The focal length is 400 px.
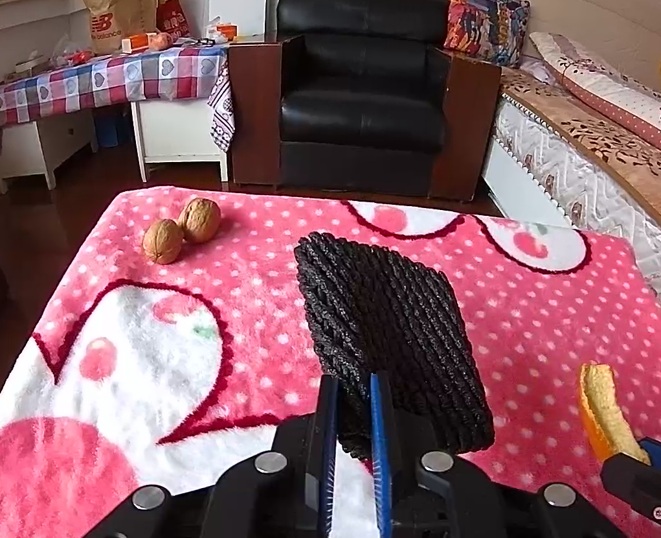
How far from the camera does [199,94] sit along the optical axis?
49.07 inches

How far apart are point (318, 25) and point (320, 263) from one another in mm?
1711

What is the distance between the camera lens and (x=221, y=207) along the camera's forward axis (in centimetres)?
34.3

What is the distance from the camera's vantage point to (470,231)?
0.338 m

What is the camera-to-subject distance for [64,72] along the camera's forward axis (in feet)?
3.774

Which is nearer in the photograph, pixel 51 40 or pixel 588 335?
pixel 588 335

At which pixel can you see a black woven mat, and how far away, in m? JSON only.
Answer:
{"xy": [390, 335], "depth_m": 0.148}

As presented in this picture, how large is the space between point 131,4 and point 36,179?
3.122 ft

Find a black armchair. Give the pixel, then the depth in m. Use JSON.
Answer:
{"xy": [364, 89], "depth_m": 1.347}

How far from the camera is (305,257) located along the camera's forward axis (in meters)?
0.162

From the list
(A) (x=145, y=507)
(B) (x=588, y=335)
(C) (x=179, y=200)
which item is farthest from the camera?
(C) (x=179, y=200)

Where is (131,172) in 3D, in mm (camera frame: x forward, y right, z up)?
(1578, -883, 429)

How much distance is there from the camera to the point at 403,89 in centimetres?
139.1

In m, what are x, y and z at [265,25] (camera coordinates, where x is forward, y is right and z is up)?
(1.609, -0.317, 1.142)

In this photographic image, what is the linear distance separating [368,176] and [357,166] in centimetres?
5.6

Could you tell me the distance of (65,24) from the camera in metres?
1.557

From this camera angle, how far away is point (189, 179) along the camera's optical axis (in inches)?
58.59

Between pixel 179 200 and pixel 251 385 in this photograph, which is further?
pixel 179 200

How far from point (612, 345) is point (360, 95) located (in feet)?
4.048
